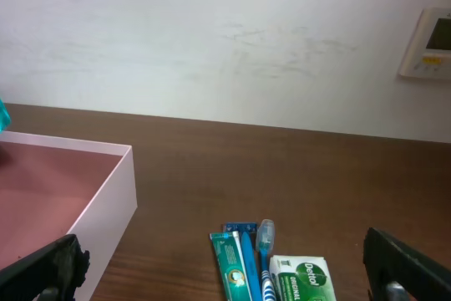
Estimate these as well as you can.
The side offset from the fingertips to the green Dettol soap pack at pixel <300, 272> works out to 3 inches right.
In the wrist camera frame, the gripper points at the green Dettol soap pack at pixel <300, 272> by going down.
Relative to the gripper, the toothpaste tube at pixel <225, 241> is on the right.
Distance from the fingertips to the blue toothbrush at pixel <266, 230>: 9 inches.
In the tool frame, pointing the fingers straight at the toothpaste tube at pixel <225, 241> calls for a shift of 1 inch right and 6 inches down.
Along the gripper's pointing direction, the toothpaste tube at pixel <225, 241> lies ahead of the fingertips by 6 inches.
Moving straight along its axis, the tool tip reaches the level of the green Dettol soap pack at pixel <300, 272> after 4 inches.
